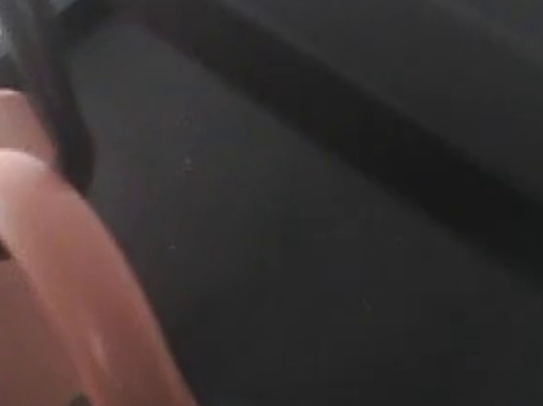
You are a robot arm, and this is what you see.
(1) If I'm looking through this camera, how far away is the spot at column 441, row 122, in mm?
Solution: 62 millimetres.
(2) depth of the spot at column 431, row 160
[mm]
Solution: 63 millimetres.
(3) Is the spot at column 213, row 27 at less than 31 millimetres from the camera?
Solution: No.
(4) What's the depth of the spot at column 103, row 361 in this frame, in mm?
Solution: 100 millimetres.
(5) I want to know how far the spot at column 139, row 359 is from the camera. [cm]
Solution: 10.2 centimetres.
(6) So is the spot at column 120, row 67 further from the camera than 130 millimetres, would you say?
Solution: Yes.
